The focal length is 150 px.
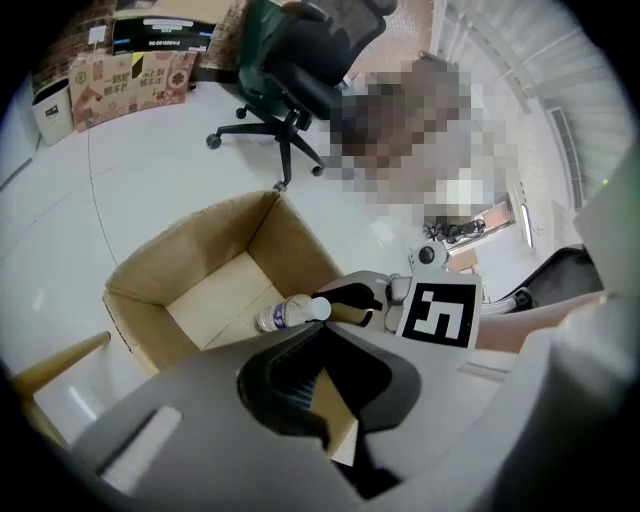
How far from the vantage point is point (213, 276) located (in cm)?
38.2

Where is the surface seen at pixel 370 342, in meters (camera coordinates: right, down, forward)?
(0.027, 0.053, 0.077)

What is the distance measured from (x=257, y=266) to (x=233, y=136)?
3.417 ft

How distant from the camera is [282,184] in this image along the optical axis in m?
0.96

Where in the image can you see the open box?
(174,263)

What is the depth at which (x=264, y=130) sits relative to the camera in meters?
0.83

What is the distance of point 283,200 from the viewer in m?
0.31

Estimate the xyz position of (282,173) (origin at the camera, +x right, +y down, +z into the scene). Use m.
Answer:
(-0.294, -0.557, 0.986)

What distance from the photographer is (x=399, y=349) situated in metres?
0.07

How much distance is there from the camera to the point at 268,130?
33.23 inches

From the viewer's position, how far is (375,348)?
7.1 cm

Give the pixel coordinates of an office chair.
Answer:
(295, 75)

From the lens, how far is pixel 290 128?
85.7 centimetres
